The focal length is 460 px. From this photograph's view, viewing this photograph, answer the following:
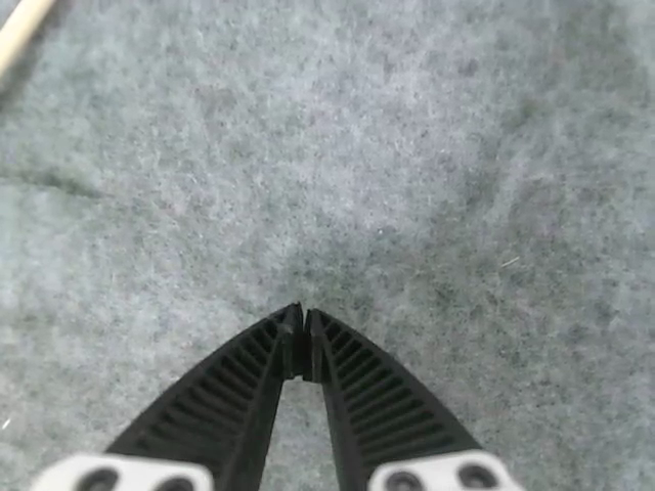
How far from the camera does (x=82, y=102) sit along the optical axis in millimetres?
127

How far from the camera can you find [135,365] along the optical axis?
0.128 metres

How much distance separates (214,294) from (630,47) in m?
0.133

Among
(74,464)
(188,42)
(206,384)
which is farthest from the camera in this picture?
(188,42)

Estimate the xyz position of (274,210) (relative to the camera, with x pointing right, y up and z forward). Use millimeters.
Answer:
(-14, 8, 128)

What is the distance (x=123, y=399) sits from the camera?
0.422ft

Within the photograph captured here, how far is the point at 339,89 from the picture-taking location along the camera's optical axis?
0.418 ft

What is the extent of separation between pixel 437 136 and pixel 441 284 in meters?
0.041

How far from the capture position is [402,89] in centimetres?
12.7

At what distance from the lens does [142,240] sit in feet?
0.419

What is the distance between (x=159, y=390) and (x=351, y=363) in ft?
0.192

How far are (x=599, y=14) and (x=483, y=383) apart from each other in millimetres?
106

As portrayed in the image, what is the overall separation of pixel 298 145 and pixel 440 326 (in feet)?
0.208

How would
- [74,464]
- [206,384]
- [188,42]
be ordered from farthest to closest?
[188,42] → [206,384] → [74,464]

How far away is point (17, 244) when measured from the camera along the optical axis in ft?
0.419

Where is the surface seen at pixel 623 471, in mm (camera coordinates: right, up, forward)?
(85, -65, 130)

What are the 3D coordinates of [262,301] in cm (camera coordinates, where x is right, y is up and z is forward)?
(-1.7, -1.7, 12.8)

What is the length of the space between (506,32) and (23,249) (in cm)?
14.4

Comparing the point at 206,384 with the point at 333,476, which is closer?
the point at 206,384

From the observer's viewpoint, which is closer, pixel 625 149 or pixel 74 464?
pixel 74 464

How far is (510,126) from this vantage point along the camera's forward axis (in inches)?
5.02

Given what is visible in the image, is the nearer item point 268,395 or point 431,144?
point 268,395

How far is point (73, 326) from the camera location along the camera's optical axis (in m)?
0.128
